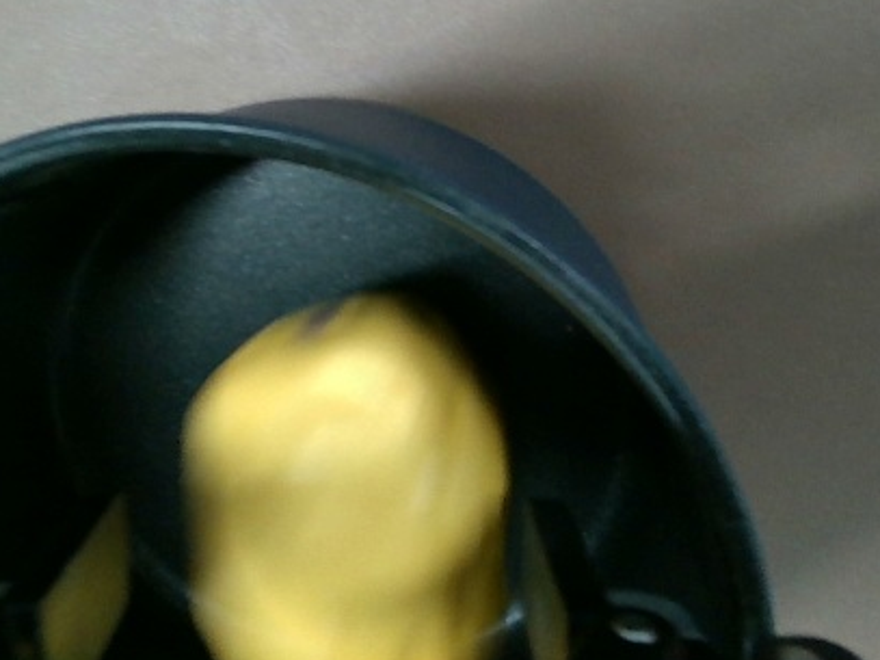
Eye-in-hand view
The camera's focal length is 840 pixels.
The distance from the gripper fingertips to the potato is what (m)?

0.015 m

